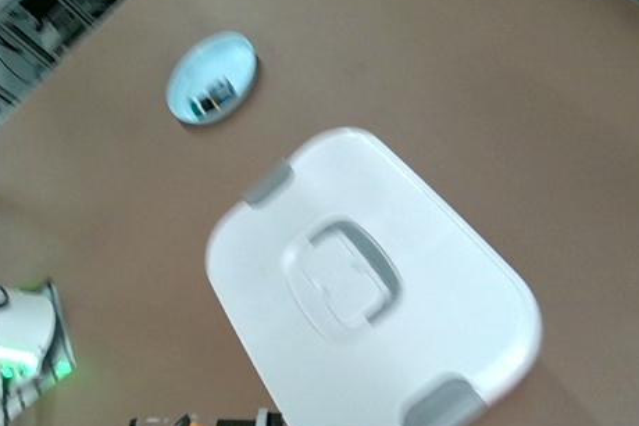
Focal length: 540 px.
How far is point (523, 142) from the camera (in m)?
0.644
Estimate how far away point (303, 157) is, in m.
0.590
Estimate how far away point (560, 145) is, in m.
0.621
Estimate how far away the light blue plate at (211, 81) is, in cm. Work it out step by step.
Real size ≈ 18.2 cm
Edge pixels: (176, 116), (249, 42)
Size in the image = √((249 - 176)² + (116 - 42)²) = 104 px
Distance from the camera = focal length × real size / size in the image = 540 × 18.2 / 104 = 94.5 cm
